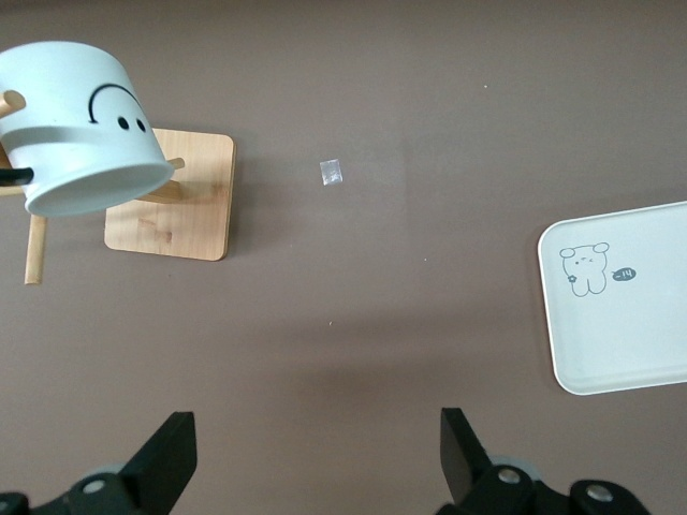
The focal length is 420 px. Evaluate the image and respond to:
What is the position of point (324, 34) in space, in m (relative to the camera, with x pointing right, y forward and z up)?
(-0.028, 0.519, 0.286)

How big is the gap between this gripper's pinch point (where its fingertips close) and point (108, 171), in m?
0.188

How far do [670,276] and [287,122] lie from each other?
0.514 metres

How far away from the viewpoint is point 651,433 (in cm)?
52.1

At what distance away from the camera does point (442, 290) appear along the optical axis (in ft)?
1.731

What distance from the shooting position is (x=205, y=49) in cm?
52.9

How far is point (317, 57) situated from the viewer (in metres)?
0.521

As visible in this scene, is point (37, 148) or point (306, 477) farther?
point (306, 477)

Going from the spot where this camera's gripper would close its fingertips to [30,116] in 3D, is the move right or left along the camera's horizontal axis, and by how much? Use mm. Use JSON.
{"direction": "left", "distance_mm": 164}

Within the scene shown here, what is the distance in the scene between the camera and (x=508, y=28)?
1.659 ft

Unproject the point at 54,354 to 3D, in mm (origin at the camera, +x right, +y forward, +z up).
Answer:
(-401, 564, -127)

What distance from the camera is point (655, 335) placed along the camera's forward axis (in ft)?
1.684

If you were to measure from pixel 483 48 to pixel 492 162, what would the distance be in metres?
0.140

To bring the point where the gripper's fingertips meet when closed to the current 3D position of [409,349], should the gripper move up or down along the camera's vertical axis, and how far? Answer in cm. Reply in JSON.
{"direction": "down", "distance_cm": 5.0}

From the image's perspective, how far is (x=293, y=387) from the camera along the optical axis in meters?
0.546

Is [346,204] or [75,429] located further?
[75,429]

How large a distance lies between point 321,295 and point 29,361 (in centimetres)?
41.5

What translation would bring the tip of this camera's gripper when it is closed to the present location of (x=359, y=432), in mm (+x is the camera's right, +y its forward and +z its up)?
(26, 380, -162)

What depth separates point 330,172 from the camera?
528 mm

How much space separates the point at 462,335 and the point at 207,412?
1.153 ft

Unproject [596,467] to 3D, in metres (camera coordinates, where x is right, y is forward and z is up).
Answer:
(0.319, 0.527, -0.263)

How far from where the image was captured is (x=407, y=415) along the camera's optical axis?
53.9 cm

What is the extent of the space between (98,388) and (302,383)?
0.282m

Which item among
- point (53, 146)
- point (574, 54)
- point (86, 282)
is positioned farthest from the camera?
point (86, 282)

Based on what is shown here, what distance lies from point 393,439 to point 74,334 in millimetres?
452

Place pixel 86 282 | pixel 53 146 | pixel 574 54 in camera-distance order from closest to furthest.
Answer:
pixel 53 146, pixel 574 54, pixel 86 282
